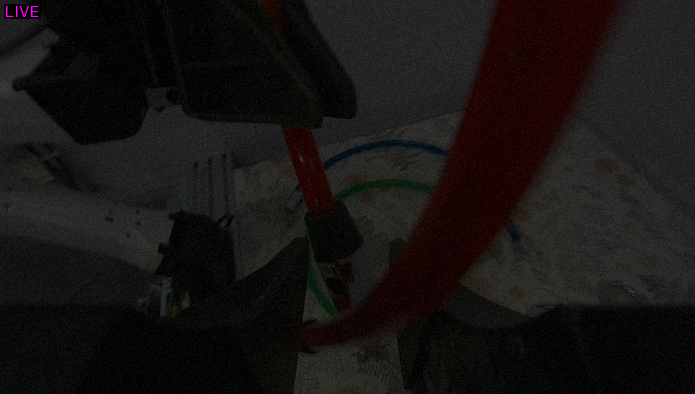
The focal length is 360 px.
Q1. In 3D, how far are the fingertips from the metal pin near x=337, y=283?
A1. 0.8 in

